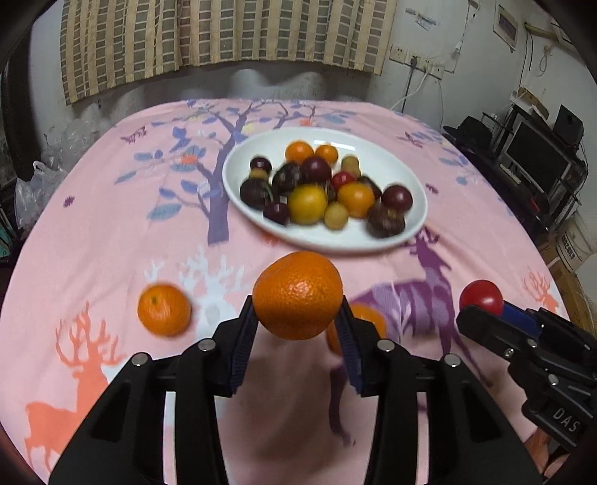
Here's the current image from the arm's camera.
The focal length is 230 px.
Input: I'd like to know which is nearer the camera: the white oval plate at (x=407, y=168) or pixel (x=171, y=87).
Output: white oval plate at (x=407, y=168)
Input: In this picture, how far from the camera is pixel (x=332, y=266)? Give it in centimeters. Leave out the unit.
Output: 11
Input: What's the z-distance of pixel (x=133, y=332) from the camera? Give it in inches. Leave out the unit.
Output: 6
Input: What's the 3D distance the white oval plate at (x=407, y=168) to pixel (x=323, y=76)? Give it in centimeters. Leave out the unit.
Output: 80
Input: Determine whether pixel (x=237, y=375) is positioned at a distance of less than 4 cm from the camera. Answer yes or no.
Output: no
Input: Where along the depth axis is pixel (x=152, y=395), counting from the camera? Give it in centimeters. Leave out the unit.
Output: 5
